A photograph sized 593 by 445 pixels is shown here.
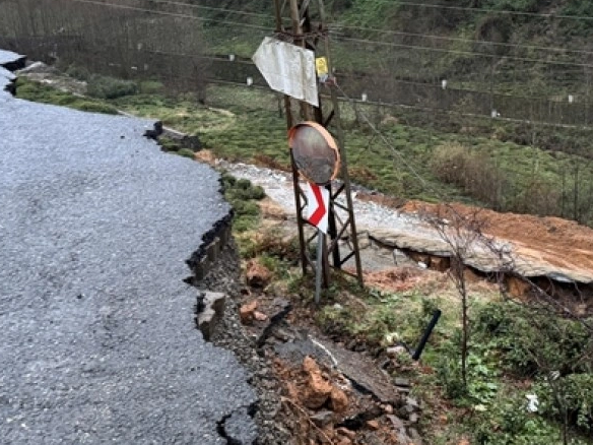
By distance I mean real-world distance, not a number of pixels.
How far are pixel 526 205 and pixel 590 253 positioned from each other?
4364 mm

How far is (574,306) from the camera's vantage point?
9.11 metres

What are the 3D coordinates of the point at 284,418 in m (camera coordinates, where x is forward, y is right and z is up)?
(5.21, -0.07, -1.47)

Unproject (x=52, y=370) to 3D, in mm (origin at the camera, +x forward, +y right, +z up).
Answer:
(5648, -1844, -1143)

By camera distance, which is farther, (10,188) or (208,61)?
(208,61)

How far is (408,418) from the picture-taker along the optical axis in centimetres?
580

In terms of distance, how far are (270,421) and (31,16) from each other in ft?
86.0

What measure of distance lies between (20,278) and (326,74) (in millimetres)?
3575

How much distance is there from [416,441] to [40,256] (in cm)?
438

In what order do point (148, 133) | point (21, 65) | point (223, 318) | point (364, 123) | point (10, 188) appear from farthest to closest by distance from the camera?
point (364, 123) → point (21, 65) → point (148, 133) → point (10, 188) → point (223, 318)

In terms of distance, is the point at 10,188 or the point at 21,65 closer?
the point at 10,188

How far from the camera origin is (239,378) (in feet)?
17.1

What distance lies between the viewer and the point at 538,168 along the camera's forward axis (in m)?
20.2

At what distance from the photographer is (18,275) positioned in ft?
23.6

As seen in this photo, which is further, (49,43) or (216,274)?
(49,43)

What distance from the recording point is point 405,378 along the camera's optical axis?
6.51m

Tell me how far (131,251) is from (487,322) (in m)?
3.90

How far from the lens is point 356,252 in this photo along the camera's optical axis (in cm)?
797

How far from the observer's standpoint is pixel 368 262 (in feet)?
36.6

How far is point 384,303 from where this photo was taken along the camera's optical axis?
797 centimetres

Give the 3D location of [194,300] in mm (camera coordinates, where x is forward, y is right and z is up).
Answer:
(6425, -894, -707)

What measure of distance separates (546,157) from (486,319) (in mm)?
15907

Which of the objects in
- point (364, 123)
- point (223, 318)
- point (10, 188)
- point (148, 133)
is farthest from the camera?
point (364, 123)
